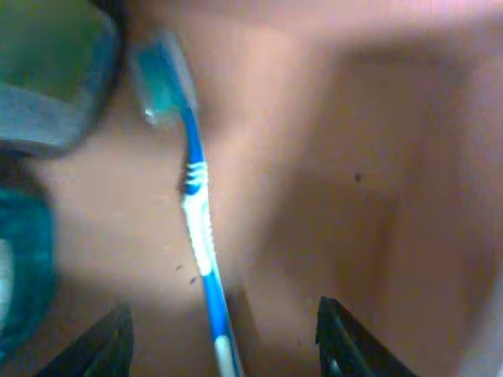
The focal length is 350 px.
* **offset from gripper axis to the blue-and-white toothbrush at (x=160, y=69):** Left by 23 mm, then up by 56 mm.
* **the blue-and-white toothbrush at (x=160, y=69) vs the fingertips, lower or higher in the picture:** Higher.
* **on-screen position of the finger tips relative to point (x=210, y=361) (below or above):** Above.
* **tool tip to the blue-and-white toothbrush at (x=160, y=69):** 112 mm.
